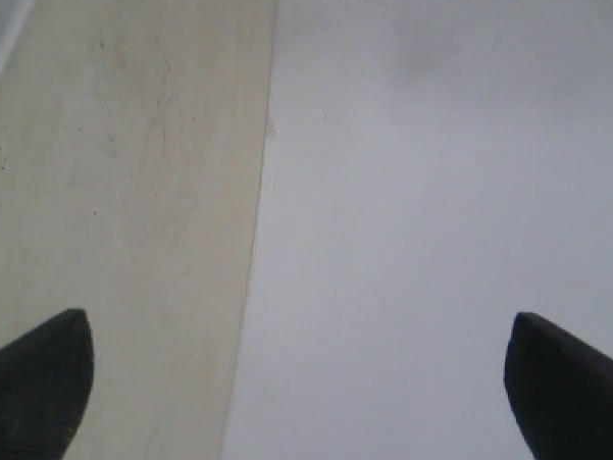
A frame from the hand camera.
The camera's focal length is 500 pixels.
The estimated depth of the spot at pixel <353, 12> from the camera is 19.1 in.
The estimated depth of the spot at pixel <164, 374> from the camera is 17.3 in.
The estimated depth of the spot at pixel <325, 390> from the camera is 19.1 in.
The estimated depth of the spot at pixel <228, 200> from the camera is 19.2 in.
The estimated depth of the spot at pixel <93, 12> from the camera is 12.9 in.
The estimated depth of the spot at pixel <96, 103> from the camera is 13.3 in.
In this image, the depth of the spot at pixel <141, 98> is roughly 14.7 in.
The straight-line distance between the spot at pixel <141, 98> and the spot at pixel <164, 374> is 9.1 in.
